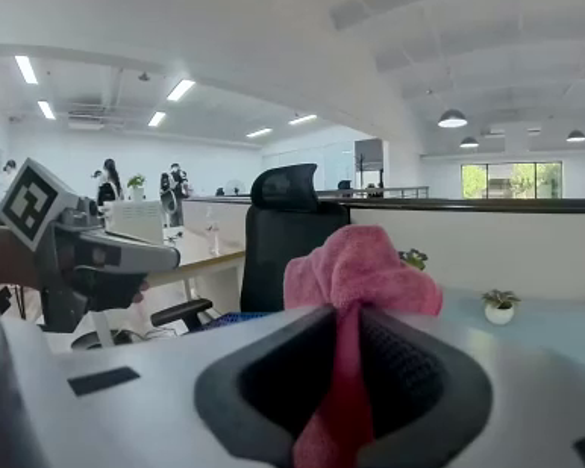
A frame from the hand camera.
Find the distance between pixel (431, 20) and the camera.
It's about 194 cm away.
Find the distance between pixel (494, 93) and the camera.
It's about 274 cm away.
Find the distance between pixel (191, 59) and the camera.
It's about 189 cm away.
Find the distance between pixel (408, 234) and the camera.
It's about 62 cm away.
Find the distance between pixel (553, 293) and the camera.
It's about 34 cm away.
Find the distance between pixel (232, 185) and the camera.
It's about 590 cm away.
